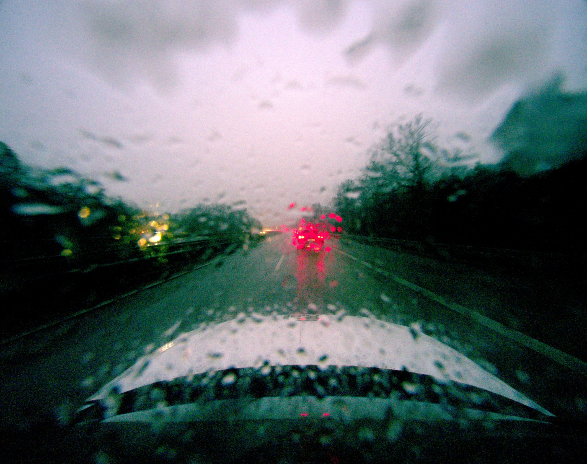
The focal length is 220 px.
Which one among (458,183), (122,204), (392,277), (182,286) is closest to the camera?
(182,286)

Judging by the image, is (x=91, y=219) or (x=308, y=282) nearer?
(x=308, y=282)

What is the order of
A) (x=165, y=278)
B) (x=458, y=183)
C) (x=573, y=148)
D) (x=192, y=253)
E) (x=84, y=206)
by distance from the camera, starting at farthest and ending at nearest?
1. (x=84, y=206)
2. (x=458, y=183)
3. (x=192, y=253)
4. (x=573, y=148)
5. (x=165, y=278)

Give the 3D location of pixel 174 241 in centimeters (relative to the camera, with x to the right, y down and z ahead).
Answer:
(-616, 50, 1171)

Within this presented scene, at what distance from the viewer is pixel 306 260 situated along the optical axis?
537 inches

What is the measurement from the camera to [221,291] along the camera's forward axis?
5.99m

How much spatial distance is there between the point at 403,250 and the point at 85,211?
143 feet

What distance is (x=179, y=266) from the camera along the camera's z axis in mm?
9837

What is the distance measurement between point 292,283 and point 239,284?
1520 millimetres

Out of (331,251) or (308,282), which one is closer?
(308,282)

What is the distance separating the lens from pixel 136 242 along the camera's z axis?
9.03 m

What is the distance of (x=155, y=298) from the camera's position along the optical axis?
5.30 m

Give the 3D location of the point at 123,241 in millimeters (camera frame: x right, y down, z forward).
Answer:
(-6011, 316, 8010)

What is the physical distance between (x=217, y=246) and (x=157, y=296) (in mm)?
13218

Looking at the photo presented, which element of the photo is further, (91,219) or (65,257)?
(91,219)

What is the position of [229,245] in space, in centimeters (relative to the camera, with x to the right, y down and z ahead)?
(-526, 113, 1858)

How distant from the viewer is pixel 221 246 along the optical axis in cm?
1924

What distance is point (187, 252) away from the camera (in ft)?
43.0

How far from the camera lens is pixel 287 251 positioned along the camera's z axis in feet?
45.3

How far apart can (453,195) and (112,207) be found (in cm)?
5812

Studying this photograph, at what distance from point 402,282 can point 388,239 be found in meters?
22.8

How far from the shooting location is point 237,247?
64.6 ft

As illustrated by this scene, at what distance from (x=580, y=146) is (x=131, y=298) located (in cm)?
1588
